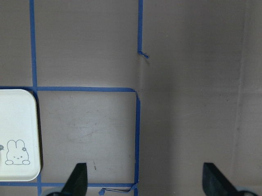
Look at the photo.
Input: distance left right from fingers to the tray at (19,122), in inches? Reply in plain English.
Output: Best guess: 11.1 inches left.
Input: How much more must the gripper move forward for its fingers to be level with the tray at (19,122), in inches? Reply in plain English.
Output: It's 11.1 inches.
